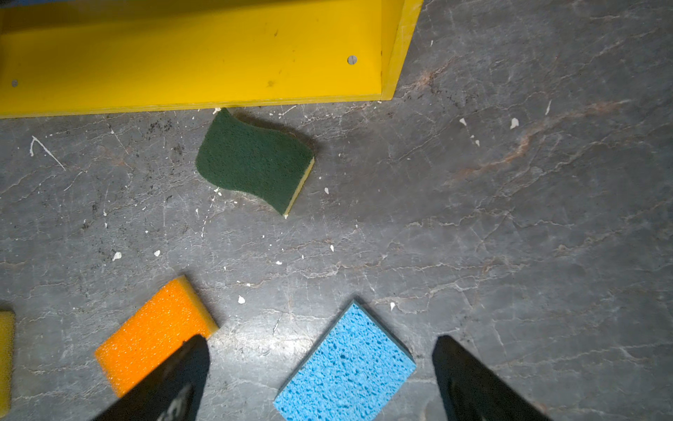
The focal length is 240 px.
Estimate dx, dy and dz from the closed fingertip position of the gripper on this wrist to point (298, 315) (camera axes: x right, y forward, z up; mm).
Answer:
(-23, 148, -51)

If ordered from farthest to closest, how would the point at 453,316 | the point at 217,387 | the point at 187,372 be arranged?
the point at 217,387 > the point at 453,316 > the point at 187,372

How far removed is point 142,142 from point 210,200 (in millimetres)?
112

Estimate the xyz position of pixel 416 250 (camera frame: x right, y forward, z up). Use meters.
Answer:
(0.094, 0.235, -0.038)

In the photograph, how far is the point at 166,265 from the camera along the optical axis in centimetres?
26.7

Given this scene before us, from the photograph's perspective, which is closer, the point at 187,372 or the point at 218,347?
the point at 187,372

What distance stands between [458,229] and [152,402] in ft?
0.814

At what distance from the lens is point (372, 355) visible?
21.8 cm

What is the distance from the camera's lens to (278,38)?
0.850ft

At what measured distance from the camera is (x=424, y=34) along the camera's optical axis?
25.0 cm

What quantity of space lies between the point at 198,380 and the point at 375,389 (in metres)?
0.186

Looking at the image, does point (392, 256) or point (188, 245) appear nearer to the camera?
point (392, 256)

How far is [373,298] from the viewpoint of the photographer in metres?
0.236

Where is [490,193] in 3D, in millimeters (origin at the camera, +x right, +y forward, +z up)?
(165, 230, 16)

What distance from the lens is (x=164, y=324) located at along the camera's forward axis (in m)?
0.240

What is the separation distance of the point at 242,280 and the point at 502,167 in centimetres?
28.5

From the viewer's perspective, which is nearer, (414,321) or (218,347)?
(414,321)

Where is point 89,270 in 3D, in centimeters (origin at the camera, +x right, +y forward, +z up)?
(-27.5, 27.9, -6.6)

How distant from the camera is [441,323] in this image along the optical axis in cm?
22.7

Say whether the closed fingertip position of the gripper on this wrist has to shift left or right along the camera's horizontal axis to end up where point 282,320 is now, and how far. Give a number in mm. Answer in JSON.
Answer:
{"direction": "left", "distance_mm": 39}

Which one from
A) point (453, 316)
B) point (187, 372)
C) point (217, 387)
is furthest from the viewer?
point (217, 387)

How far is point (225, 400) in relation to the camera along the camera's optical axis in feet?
0.811

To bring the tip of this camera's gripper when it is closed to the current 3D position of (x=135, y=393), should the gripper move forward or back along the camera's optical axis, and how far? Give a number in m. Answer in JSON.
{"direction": "back", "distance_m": 0.029}

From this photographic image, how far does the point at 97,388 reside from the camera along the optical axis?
26.7 cm

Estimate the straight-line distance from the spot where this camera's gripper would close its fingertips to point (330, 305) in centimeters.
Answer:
15.1

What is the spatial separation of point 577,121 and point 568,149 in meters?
0.027

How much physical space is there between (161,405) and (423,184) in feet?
0.788
